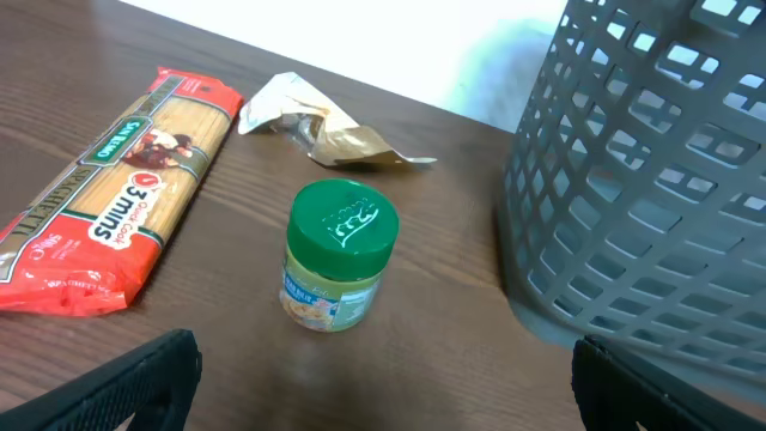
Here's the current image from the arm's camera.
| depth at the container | 201 mm |
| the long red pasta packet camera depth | 261 mm |
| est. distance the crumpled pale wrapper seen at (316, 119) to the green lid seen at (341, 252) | 234 mm |
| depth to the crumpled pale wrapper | 404 mm |
